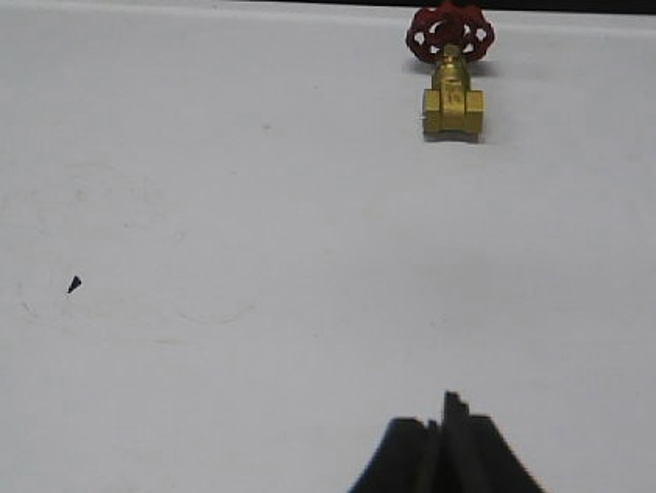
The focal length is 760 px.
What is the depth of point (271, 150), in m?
0.433
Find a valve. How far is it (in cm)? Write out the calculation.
Position in the image: (447, 36)
Edge pixels: (450, 2), (450, 130)
Size in the image = 130 - 2 = 128 px
Real size ≈ 7.4 cm
Distance = focal length * real size / size in the image = 760 * 7.4 / 128 = 43.9 cm
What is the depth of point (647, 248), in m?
0.410
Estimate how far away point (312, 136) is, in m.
0.442
